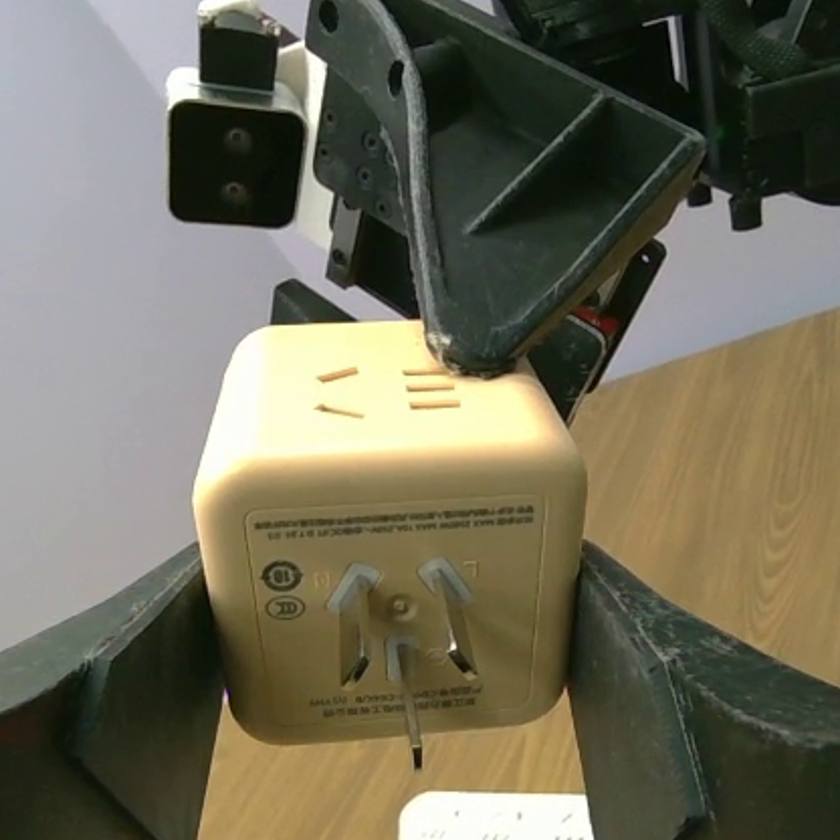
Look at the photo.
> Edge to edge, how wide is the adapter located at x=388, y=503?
~0.057 m.
